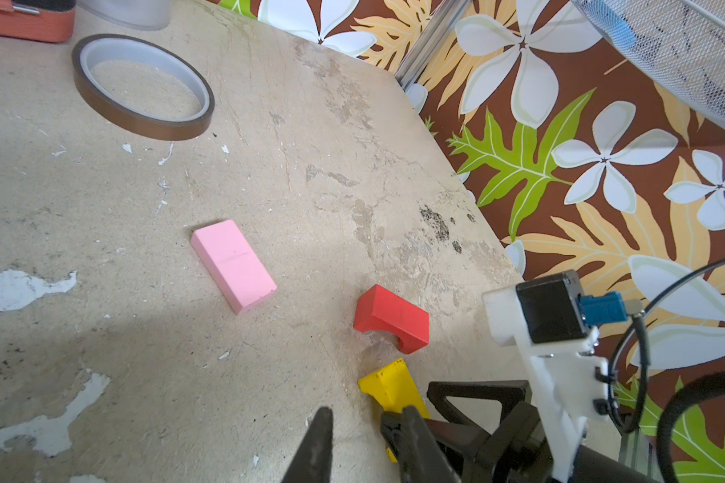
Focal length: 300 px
Query: Quick one: tapping the pink block at x=233, y=264 to move it nearer the red block at x=384, y=312. right or left side, as seen in the image?
Result: left
Query: After turning the image 90 degrees clockwise, is the pink block at x=233, y=264 above or below the red block at x=384, y=312?
Result: above
